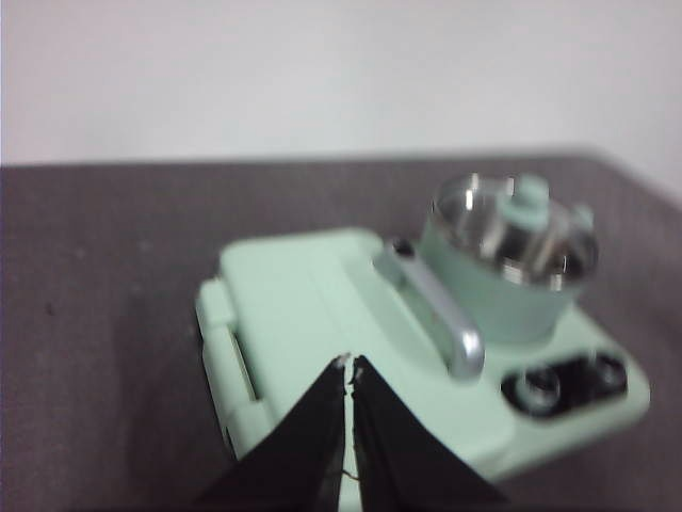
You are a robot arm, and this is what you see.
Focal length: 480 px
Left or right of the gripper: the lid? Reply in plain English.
The answer is right.

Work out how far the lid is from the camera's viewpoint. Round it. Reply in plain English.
44cm, roughly.

